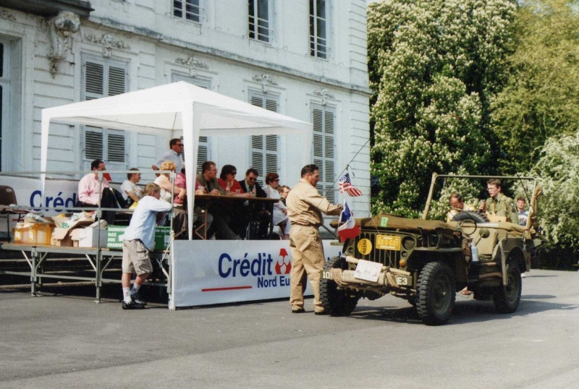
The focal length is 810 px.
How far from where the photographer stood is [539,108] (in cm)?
3162

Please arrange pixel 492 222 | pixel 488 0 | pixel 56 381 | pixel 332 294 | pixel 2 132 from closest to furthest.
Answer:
pixel 56 381
pixel 332 294
pixel 492 222
pixel 2 132
pixel 488 0

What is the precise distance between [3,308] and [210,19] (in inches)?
481

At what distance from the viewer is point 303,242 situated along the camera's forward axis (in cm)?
1127

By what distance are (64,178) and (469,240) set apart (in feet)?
29.9

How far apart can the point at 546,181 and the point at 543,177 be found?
594 millimetres

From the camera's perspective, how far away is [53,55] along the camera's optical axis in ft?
55.1

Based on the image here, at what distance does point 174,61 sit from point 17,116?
4.99m

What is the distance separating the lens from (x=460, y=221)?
40.3 feet

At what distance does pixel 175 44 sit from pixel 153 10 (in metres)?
1.02

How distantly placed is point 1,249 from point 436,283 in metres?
7.59

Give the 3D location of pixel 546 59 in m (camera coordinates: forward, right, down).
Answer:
(31.23, 9.88, -5.20)

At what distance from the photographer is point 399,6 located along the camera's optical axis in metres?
36.7

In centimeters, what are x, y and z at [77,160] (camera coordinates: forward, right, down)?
(1753, -458, -74)

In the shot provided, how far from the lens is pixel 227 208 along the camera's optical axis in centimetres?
1360

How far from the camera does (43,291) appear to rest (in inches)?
550

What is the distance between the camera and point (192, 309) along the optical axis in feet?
38.4

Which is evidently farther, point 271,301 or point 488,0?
point 488,0

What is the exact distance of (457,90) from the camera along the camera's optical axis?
3400cm

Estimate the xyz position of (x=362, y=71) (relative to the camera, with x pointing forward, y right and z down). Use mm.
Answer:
(27188, 2439, -4114)

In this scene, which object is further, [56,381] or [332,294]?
[332,294]

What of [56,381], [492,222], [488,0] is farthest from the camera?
[488,0]

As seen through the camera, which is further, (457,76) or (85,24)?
(457,76)
